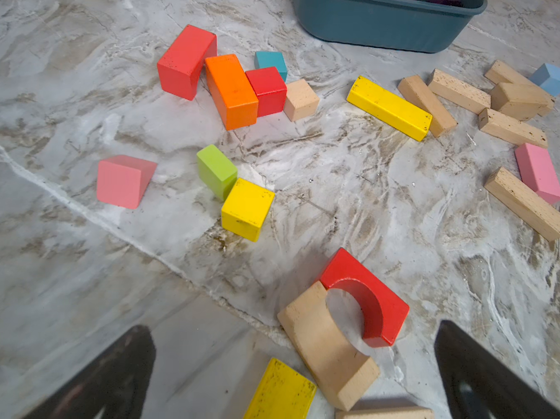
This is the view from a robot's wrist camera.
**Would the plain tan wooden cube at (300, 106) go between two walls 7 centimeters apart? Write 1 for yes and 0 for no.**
1

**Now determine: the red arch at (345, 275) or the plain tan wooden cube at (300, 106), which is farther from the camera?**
plain tan wooden cube

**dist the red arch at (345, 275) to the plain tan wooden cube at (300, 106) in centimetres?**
14.7

